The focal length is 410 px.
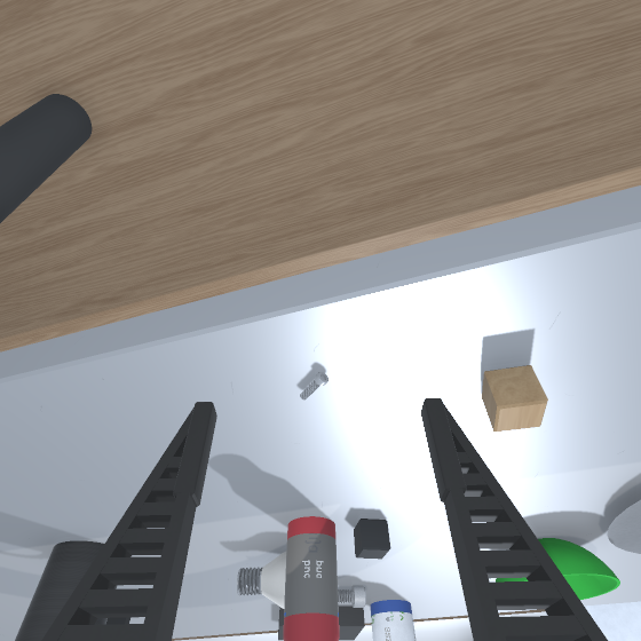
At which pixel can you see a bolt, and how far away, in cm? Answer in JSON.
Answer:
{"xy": [318, 380], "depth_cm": 23.7}

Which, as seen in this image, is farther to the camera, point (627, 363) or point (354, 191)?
point (354, 191)

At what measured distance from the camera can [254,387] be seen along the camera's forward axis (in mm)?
252

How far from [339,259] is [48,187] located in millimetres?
650

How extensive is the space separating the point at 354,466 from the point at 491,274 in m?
0.20

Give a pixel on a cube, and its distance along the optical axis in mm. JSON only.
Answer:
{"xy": [513, 398], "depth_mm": 226}

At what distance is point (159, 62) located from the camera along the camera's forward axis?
0.71 metres

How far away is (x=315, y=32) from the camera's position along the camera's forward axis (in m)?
0.69

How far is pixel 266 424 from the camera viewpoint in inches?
11.04

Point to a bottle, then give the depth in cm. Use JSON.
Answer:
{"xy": [311, 582], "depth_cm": 35.4}

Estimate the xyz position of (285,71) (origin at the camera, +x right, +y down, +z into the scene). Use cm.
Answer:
(-6.2, -44.0, 72.7)

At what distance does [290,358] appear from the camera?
23.4 centimetres

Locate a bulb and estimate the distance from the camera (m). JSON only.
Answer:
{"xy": [264, 580], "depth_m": 0.430}

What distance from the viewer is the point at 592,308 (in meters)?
0.21

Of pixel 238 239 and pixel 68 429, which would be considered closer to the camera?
pixel 68 429

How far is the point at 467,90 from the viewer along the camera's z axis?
752 mm

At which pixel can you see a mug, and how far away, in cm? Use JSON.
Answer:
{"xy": [57, 586], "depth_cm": 40.1}

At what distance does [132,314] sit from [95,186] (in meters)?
0.37

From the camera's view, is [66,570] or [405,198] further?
[405,198]

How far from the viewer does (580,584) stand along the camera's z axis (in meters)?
0.46

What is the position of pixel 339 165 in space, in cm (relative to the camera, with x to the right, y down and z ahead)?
(3.9, -31.9, 84.5)

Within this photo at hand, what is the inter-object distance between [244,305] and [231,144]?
27.35 inches
